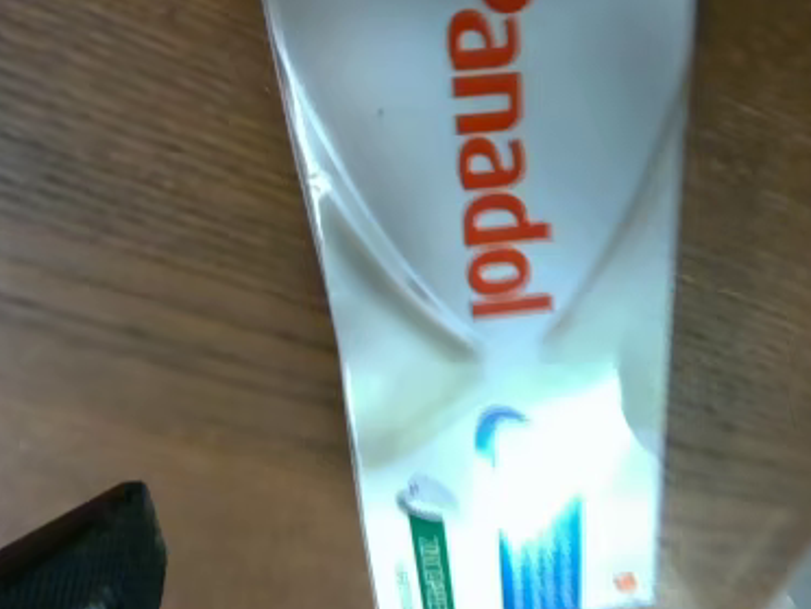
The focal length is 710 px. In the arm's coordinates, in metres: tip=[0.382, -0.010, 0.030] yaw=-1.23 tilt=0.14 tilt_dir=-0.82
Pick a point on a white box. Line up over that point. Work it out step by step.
White box: at (489, 267)
Going straight down, the gripper lands at: (491, 450)
Offset right in the image ≈ 0.000 m
Offset up in the image ≈ 0.032 m
Image right, in the arm's axes = (cos(yaw), sin(yaw)) = (cos(-1.23), sin(-1.23)) = (0.334, -0.942)
Image up, in the arm's axes = (-sin(yaw), cos(yaw)) = (0.942, 0.334)
Move = offset right × image right + offset up × image up = 0.000 × (0.334, -0.942) + 0.032 × (0.942, 0.334) = (0.030, 0.011) m
New position = tip + move = (0.382, -0.010) + (0.030, 0.011) = (0.412, 0.001) m
Distance to move = √(0.030² + 0.011²) = 0.032 m
Lined up already (within 0.02 m)? 0.032 ≥ 0.02, so no
